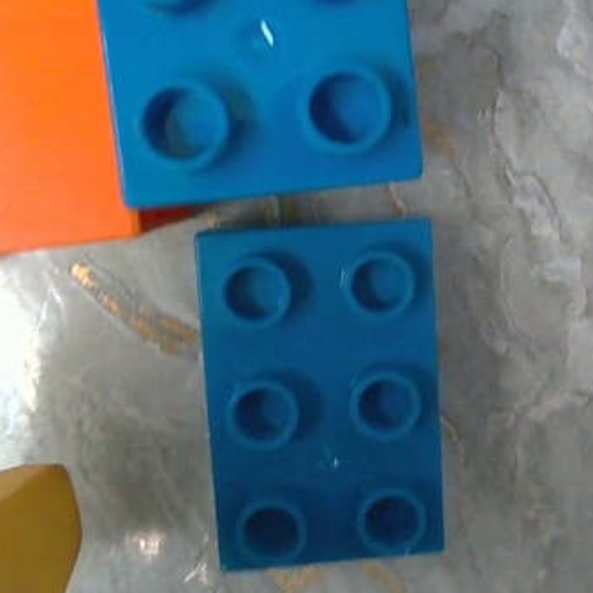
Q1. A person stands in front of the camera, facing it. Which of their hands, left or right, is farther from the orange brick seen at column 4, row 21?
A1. left

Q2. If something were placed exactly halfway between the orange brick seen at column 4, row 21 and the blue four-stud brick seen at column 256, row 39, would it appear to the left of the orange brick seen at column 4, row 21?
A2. no

